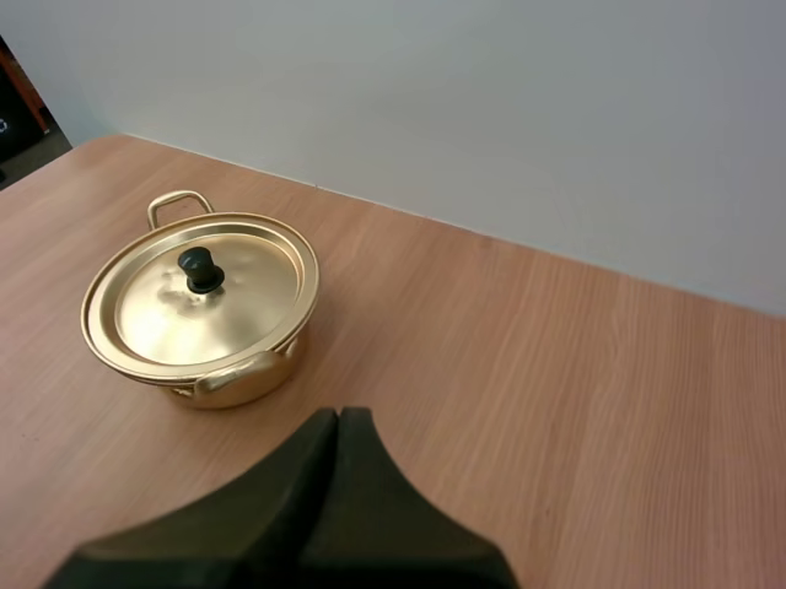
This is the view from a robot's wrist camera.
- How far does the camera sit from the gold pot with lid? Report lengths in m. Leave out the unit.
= 0.335
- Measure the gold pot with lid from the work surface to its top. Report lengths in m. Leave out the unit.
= 0.101
